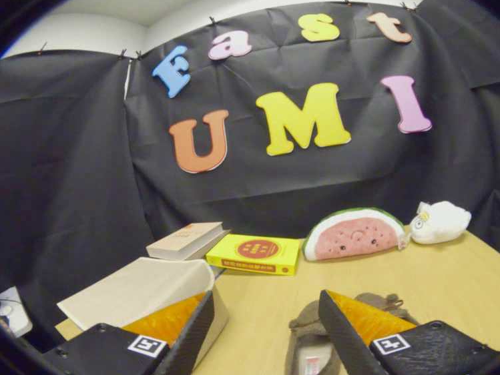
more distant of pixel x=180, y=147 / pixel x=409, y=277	pixel x=180, y=147
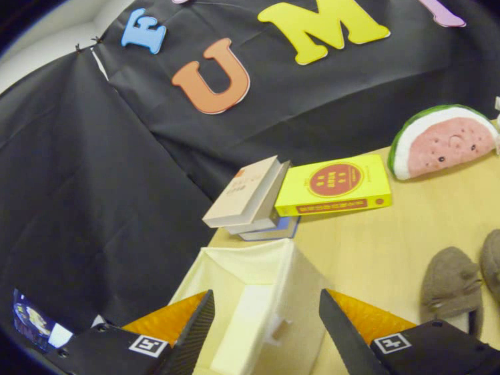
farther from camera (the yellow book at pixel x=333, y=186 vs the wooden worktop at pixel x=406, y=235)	the yellow book
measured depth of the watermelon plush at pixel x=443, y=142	12 inches
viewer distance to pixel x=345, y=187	18 inches
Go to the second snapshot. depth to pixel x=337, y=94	24 inches
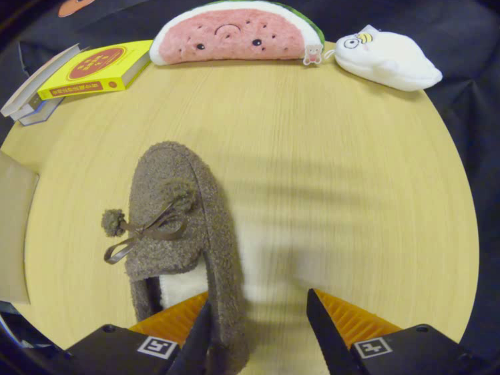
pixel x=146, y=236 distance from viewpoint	5 inches
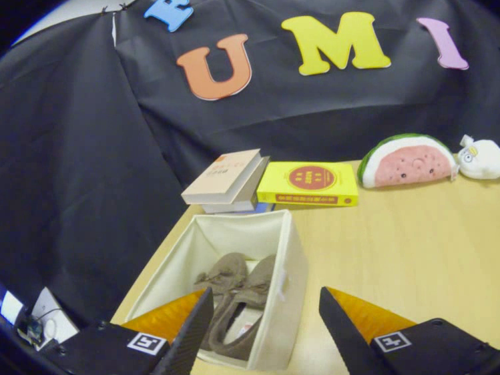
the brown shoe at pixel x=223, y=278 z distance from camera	14 inches
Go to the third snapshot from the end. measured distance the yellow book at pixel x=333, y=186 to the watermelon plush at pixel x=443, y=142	12 inches
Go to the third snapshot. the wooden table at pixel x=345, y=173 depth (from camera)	9 inches
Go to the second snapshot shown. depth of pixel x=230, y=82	29 inches
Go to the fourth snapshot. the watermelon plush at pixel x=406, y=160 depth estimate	18 inches
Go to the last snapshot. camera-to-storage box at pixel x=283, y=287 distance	9 inches
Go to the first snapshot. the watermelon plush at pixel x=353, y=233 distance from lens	20 inches
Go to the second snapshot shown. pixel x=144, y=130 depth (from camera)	39 inches
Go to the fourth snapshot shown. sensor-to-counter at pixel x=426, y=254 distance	12 inches
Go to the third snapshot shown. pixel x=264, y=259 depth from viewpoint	8 inches
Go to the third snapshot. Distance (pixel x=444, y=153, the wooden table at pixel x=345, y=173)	8 inches
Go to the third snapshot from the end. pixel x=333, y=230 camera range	17 inches
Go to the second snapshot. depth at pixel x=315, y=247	17 inches
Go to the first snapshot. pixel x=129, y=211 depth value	41 inches
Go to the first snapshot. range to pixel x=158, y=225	44 inches
